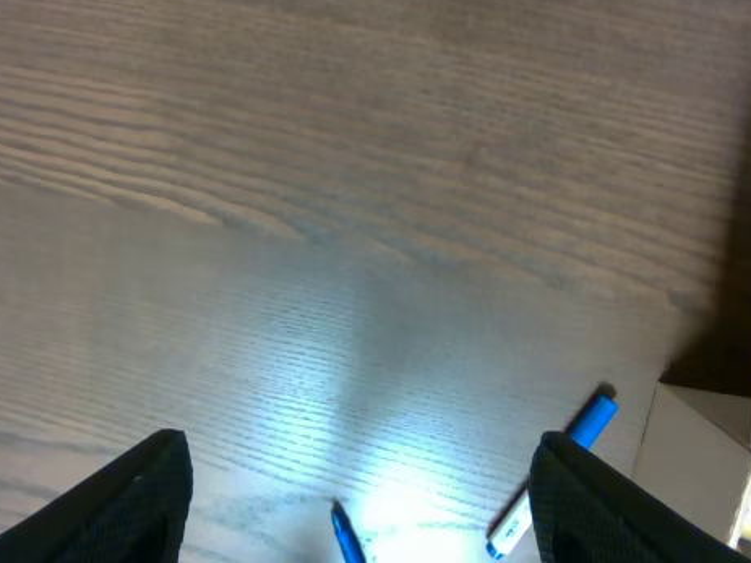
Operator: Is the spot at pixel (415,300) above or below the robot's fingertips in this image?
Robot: The spot at pixel (415,300) appears above the robot's fingertips in the image.
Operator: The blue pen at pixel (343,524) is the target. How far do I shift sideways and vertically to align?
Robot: 0.9 centimetres left and 26.4 centimetres down, then it's aligned.
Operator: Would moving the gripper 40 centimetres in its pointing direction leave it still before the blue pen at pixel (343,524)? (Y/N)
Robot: N
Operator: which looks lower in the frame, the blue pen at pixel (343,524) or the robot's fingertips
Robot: In the frame, the blue pen at pixel (343,524) appears lower than the robot's fingertips.
